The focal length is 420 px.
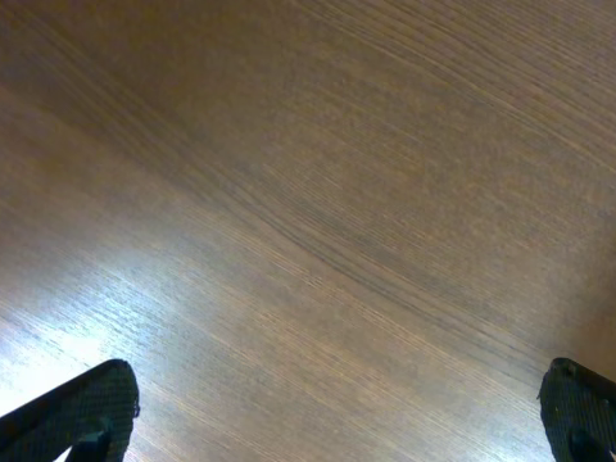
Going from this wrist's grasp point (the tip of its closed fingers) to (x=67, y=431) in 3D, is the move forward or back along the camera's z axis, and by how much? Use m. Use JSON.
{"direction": "back", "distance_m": 0.019}

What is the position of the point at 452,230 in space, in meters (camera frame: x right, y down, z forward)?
(0.110, 0.000, 0.309)

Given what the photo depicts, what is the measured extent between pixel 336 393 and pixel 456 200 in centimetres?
18.7

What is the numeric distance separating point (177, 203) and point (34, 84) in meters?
0.168

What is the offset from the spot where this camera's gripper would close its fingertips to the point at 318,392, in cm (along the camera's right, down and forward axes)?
(0.2, 10.2, 25.8)

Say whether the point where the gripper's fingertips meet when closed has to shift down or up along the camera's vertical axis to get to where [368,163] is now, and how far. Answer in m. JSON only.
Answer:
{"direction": "up", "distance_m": 0.086}

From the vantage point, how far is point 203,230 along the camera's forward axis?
360 millimetres

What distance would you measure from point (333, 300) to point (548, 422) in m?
0.253

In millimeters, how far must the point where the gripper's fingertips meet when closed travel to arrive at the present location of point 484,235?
246

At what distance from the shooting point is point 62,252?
0.398 m

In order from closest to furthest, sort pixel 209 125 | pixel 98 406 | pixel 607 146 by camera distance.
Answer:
pixel 98 406 → pixel 607 146 → pixel 209 125

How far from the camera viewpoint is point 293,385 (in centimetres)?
35.8

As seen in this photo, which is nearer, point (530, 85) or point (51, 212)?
point (530, 85)

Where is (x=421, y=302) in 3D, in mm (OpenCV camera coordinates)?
(90, 56, 322)

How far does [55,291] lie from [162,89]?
21.4 cm

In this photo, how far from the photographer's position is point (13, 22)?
1.252ft

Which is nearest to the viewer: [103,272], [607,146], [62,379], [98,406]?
[98,406]

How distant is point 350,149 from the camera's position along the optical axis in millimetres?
321

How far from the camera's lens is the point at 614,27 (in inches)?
10.49

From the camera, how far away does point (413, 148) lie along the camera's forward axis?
309 mm

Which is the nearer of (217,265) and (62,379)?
(217,265)

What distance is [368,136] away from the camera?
317 mm

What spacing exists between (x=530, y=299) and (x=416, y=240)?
0.097m

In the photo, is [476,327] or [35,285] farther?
[35,285]

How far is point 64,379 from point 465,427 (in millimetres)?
370

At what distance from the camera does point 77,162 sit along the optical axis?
1.254ft

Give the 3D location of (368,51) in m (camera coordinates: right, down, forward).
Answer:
(0.046, -0.134, 0.309)
